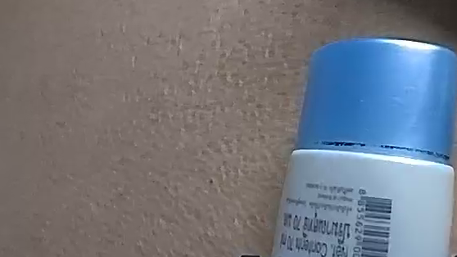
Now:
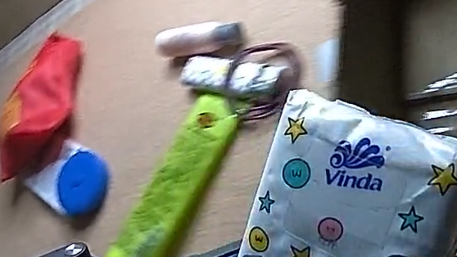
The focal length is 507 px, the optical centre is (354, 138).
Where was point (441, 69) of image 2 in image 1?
out of view
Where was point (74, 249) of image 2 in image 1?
moved
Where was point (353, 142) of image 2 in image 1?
out of view
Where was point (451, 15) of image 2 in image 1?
out of view
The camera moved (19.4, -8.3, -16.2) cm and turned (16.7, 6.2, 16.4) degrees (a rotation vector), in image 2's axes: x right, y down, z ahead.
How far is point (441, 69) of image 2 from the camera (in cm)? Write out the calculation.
Match in image 1: out of view, so can't triangulate
Depth by eye ≈ 25.1 cm
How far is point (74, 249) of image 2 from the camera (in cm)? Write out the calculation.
Match in image 1: it moved, so can't triangulate
Depth by eye ≈ 14.4 cm
